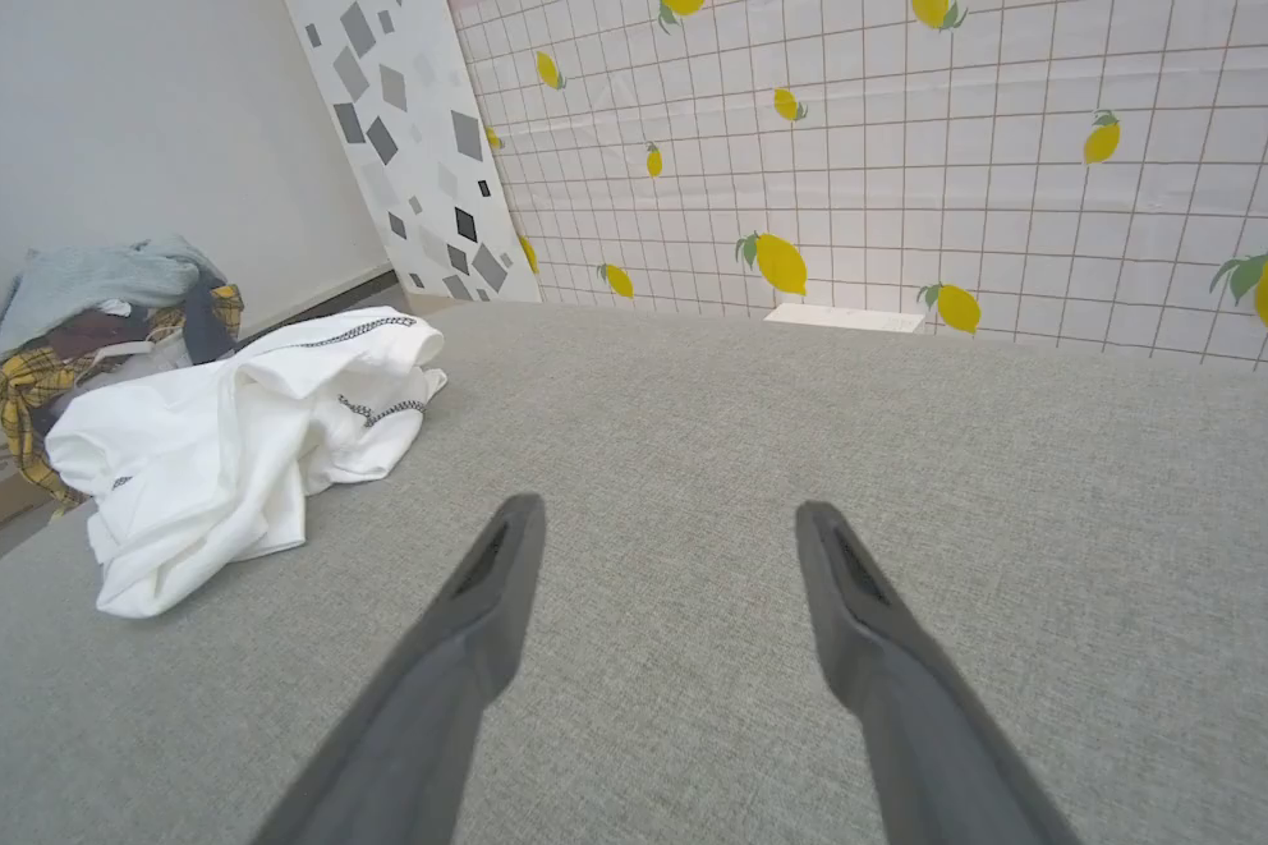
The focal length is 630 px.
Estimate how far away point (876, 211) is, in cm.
81.4
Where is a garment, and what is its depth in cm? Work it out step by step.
Pixel: (201, 449)
Edges: (96, 512), (429, 401)
Size in the image = √((429 - 96)² + (512 - 401)²) = 351 px
Physical size ≈ 18.5 cm
Distance from the camera = focal length × physical size / size in the image = 630 × 18.5 / 351 = 33.2 cm
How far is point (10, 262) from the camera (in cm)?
137.2
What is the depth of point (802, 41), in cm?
75.1
